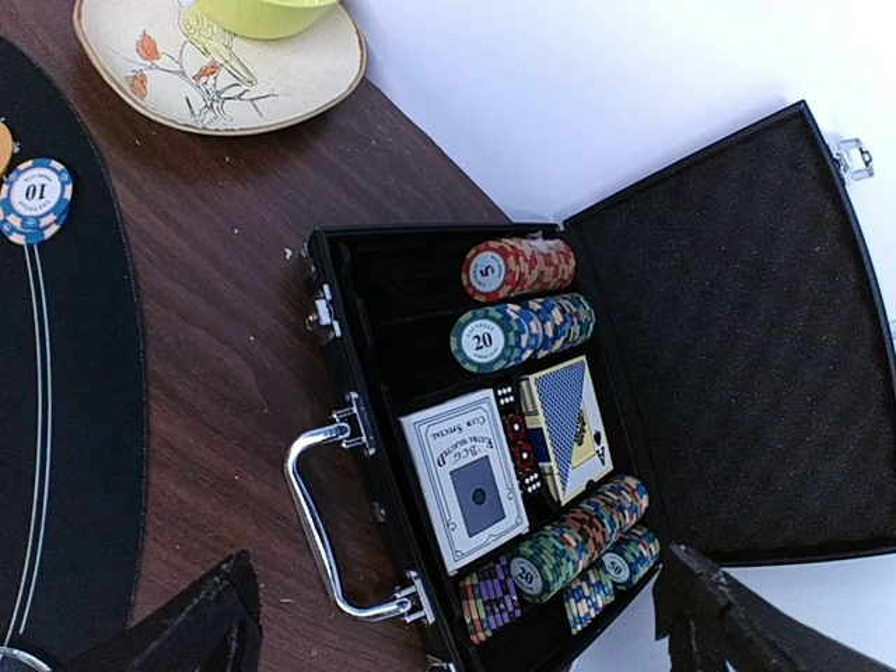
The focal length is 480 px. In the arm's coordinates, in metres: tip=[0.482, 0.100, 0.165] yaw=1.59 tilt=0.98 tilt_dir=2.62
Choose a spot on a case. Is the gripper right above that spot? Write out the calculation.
Case: pixel (738, 350)
Going straight down, the gripper lands at: (272, 540)
Offset right in the picture ≈ 0.251 m
Offset up in the picture ≈ 0.107 m
Picture right, in the arm's axes = (cos(yaw), sin(yaw)) = (cos(1.59), sin(1.59)) = (-0.019, 1.000)
Picture up, in the arm's axes = (-sin(yaw), cos(yaw)) = (-1.000, -0.019)
Move = offset right × picture right + offset up × picture up = 0.251 × (-0.019, 1.000) + 0.107 × (-1.000, -0.019) = (-0.112, 0.249) m
New position = tip + move = (0.482, 0.100) + (-0.112, 0.249) = (0.370, 0.349) m
Distance to move = √((-0.112)² + 0.249²) = 0.273 m
Lined up (within 0.02 m)? 0.273 ≥ 0.02, so no
